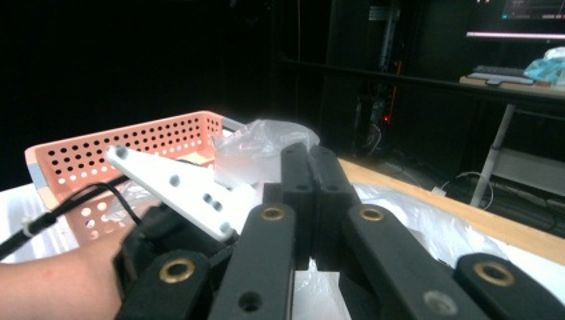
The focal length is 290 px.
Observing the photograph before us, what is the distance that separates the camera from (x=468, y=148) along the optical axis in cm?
155.7

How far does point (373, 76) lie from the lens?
110.2 centimetres

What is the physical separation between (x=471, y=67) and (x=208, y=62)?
1.418 meters

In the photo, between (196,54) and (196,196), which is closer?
(196,196)

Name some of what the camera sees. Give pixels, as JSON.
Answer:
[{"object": "film", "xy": [263, 152]}, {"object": "basket", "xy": [100, 155]}]

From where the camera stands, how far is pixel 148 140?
0.517 meters

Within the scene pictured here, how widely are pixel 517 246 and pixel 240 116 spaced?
1369 mm

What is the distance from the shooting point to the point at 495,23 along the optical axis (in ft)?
4.037

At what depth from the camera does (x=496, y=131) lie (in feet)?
4.653

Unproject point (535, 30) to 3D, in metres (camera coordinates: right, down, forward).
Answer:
(1.025, -0.528, 1.162)

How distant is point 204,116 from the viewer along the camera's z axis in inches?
22.53

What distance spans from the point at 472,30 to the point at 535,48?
0.336 meters

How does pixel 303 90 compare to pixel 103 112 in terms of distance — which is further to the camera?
pixel 303 90

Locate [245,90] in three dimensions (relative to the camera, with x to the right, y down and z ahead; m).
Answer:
(-0.188, -0.376, 1.535)

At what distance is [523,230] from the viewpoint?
410 millimetres

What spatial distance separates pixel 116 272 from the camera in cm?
17.8

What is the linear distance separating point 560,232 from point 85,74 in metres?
2.202

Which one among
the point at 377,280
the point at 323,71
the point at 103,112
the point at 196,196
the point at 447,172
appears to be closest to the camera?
the point at 377,280
